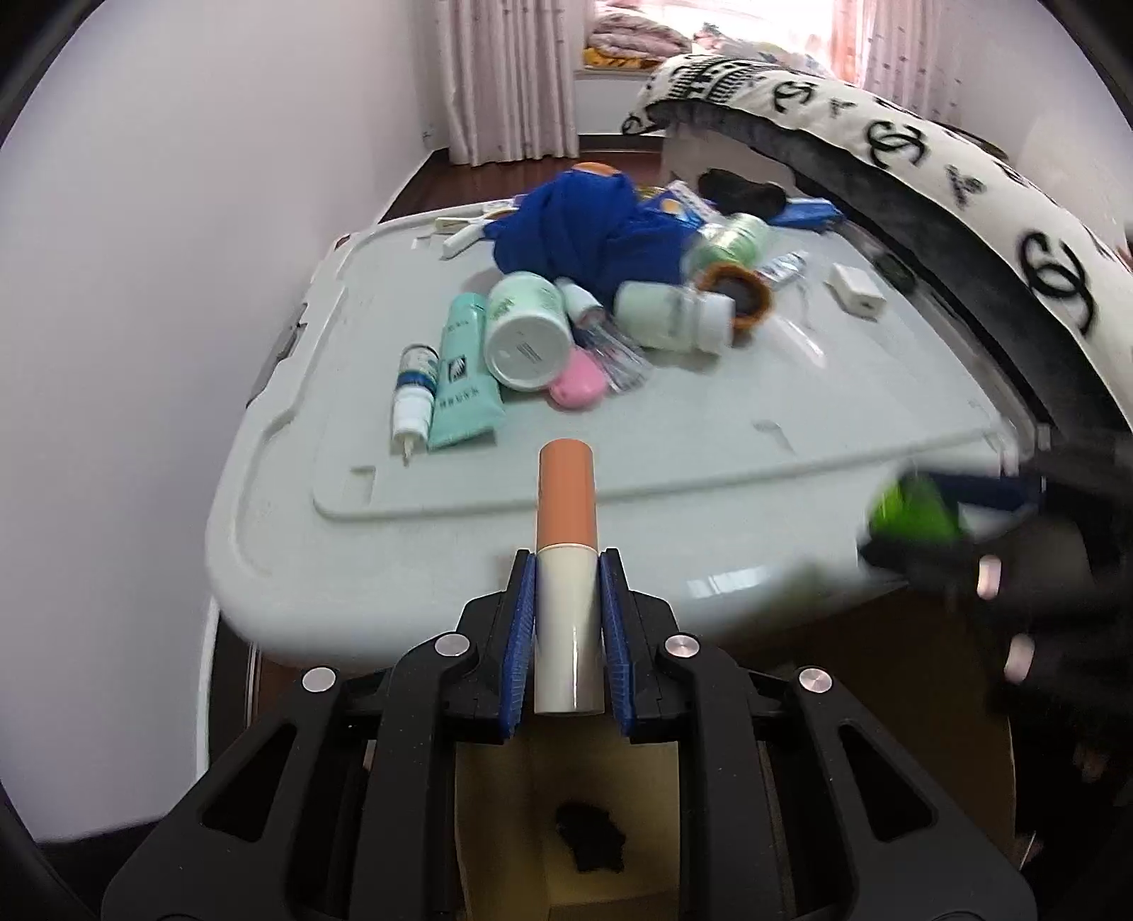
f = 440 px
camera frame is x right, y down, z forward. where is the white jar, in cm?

(-2.2, -6.5, 21.4)

